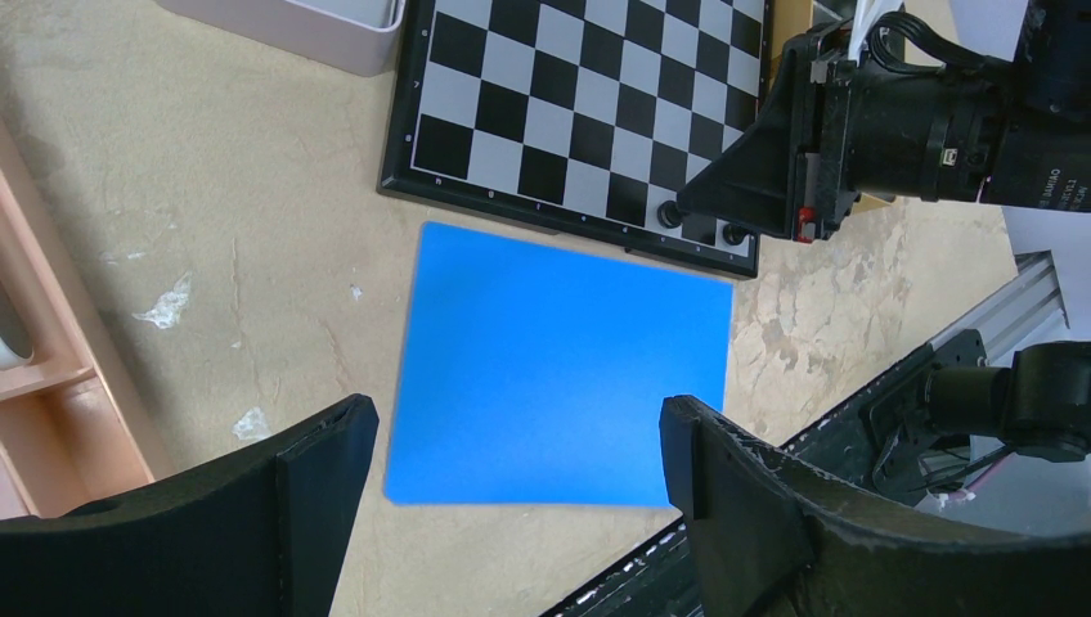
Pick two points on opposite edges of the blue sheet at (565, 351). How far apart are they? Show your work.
Real size ~ 15.8 cm
Edge pixels: (544, 502), (580, 254)
Apparent size = sqrt((580 - 544)**2 + (502 - 254)**2) = 251 px
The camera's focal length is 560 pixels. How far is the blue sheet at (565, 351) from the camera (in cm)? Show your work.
Distance = focal length * real size / apparent size = 560 * 15.8 / 251 = 35.3 cm
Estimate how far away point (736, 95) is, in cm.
42.0
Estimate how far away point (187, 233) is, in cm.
26.8
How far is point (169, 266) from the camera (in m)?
0.26
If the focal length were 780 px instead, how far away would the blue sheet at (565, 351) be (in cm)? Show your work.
Distance = focal length * real size / apparent size = 780 * 15.8 / 251 = 49.1 cm
